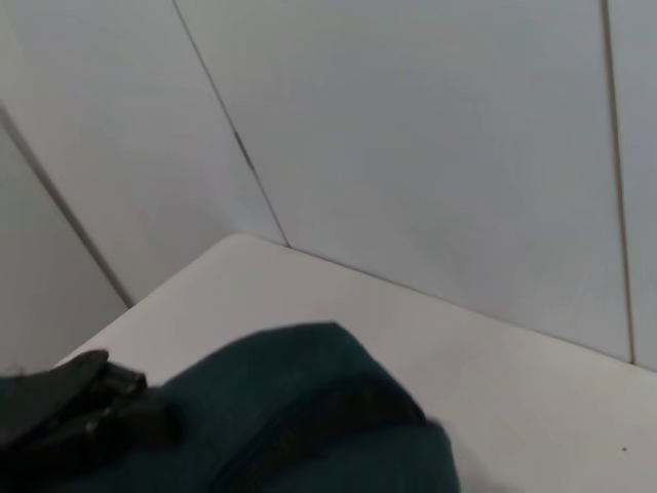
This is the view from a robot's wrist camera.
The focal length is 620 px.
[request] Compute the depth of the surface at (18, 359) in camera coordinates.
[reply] Maybe 135.5 centimeters.
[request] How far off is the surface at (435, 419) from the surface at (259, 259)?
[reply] About 32.4 centimeters, straight-line.
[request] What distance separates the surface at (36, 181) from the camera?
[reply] About 124.7 centimeters.
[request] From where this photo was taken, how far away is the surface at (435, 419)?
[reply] It's roughly 46.9 centimeters from the lens.
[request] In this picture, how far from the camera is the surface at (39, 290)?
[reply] About 133.0 centimeters.
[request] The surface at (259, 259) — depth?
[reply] About 72.3 centimeters from the camera.
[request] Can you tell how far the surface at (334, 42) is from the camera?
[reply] The camera is 43.6 centimeters from the surface at (334, 42).
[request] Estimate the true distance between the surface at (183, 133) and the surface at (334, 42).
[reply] They're about 30.0 centimeters apart.
